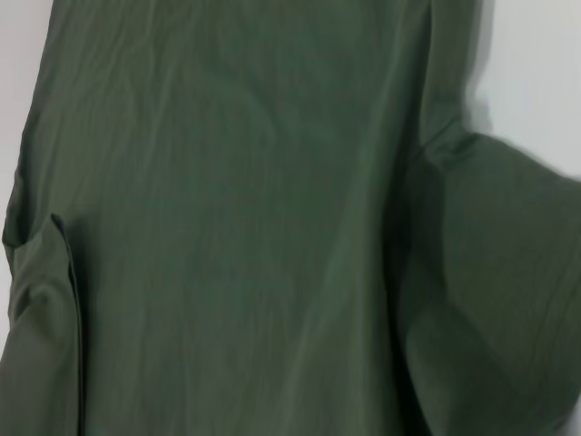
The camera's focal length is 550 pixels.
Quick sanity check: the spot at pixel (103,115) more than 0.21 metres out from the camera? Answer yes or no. yes
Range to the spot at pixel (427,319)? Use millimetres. 244 millimetres
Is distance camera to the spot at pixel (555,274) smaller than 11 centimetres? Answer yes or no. no
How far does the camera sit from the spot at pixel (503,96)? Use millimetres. 248 millimetres
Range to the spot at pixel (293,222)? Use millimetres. 311 millimetres
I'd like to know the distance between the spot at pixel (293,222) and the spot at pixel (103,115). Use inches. 10.8 inches
